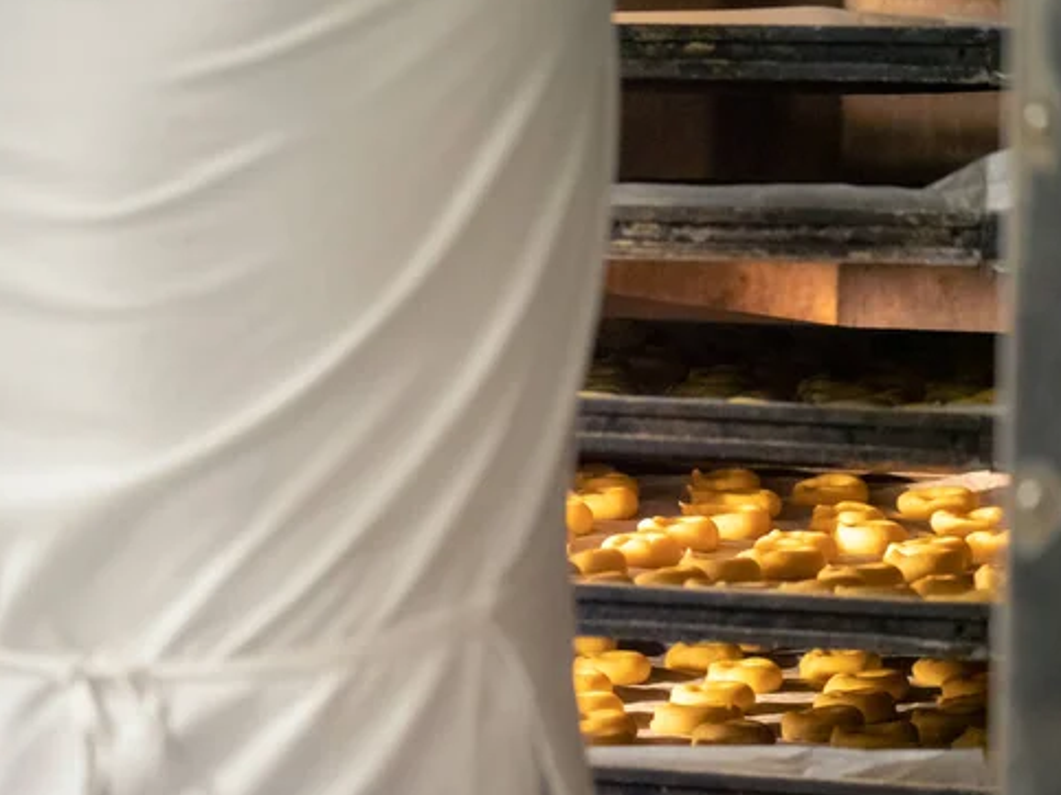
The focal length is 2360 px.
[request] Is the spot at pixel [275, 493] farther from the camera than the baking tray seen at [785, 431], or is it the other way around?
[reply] The baking tray seen at [785, 431] is farther.
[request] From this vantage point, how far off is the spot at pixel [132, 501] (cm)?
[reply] Close to 136.3 cm.
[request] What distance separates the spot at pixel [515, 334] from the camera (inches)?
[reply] Approximately 55.3 in.
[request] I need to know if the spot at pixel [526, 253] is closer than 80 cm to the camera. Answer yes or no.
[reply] No.
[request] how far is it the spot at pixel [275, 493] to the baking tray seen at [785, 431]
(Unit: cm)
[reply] Approximately 76.3 cm.
